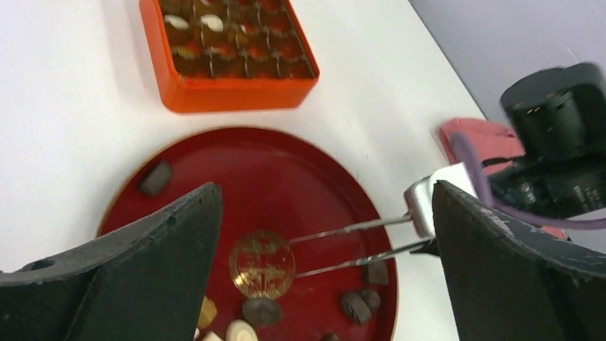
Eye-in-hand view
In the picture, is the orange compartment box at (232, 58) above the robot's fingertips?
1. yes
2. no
1

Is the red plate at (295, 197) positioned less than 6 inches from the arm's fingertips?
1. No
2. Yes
1

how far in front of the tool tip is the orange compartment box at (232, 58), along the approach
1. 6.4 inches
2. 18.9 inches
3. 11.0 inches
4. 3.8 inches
3

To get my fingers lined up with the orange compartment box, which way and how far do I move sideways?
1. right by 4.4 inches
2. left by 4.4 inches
2

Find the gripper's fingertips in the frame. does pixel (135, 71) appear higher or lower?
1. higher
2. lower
1

